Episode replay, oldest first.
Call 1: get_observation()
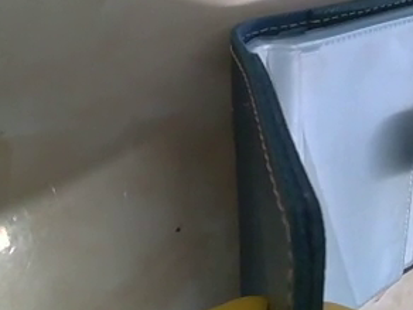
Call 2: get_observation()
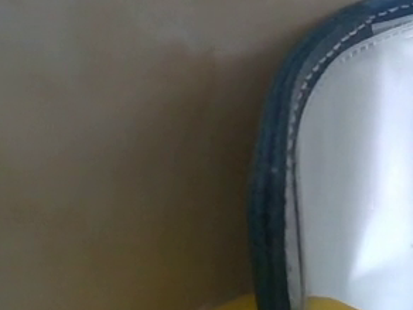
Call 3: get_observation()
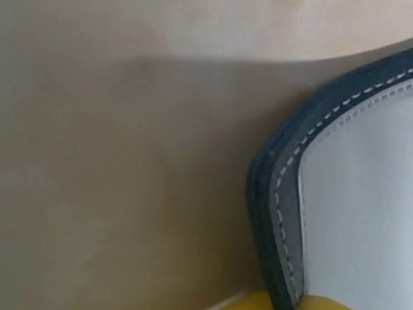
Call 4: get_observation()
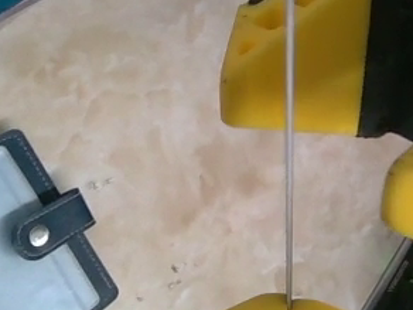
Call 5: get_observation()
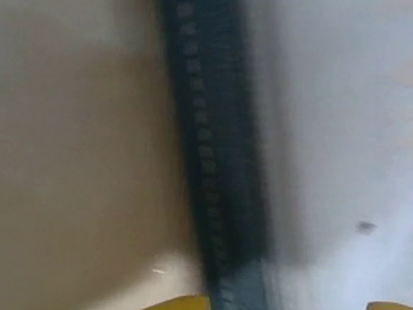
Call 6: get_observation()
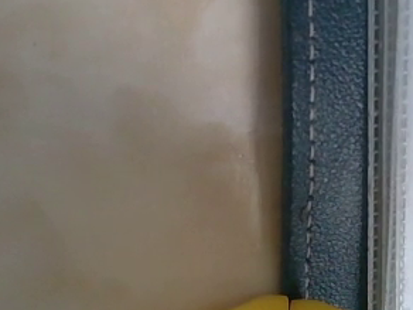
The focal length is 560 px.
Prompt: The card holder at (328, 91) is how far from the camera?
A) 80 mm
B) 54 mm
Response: A) 80 mm

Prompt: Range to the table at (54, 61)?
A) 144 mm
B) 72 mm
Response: B) 72 mm

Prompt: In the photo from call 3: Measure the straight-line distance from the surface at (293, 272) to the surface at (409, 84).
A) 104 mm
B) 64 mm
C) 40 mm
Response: C) 40 mm

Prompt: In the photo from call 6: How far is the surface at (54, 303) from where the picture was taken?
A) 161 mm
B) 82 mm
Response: B) 82 mm

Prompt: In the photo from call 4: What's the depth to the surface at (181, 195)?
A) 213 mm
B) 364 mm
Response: B) 364 mm

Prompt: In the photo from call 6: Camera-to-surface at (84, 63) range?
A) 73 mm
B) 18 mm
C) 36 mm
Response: A) 73 mm

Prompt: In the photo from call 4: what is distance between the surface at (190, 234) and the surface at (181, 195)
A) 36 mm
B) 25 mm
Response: B) 25 mm

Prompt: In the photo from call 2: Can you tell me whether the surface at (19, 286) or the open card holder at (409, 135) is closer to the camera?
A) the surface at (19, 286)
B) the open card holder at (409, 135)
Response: A) the surface at (19, 286)

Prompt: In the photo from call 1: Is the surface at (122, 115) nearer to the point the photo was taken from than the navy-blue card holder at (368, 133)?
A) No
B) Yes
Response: B) Yes

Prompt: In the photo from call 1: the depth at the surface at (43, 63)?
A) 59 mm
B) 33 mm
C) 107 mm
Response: C) 107 mm

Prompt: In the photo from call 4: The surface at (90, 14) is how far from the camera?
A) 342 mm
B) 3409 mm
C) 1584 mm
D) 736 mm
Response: A) 342 mm

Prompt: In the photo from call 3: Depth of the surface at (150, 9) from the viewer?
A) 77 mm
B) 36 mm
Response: A) 77 mm

